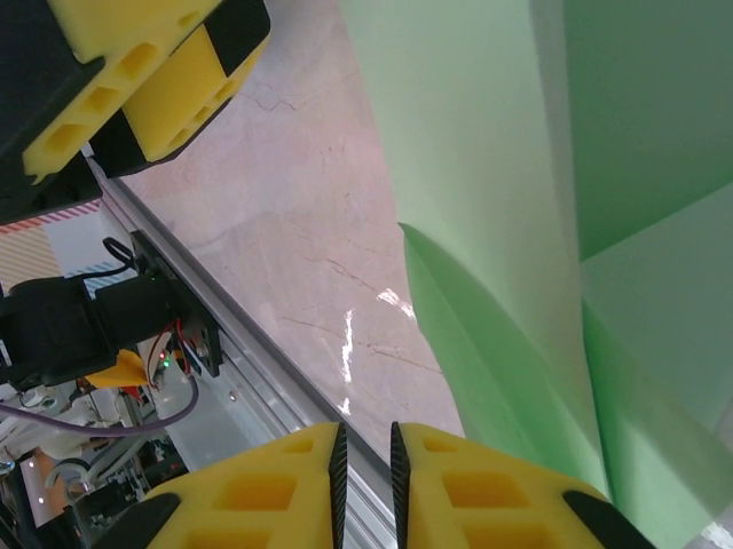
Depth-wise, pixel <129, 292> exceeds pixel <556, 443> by 27.9 centimetres.
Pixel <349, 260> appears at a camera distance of 19.3 centimetres.
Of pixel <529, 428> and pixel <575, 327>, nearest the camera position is pixel <575, 327>.
